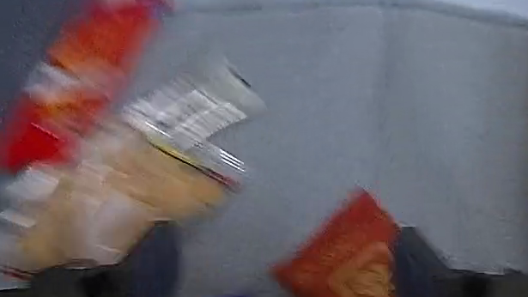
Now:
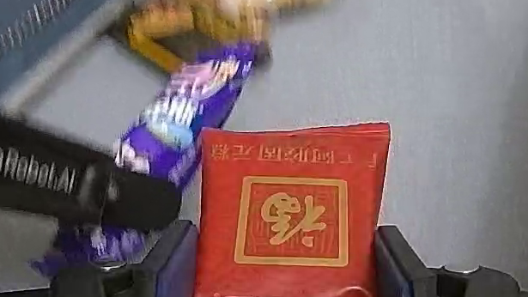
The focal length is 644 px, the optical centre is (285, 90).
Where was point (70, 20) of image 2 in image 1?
out of view
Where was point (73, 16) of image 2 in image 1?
out of view
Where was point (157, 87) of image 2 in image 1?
out of view
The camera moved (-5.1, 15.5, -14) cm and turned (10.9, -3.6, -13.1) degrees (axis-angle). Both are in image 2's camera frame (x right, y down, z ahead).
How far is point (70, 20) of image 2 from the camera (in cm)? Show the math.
Same point in image 1: out of view, so can't triangulate
Depth by eye: about 39.9 cm
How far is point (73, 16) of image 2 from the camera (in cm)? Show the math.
Same point in image 1: out of view, so can't triangulate
Depth by eye: about 40.0 cm
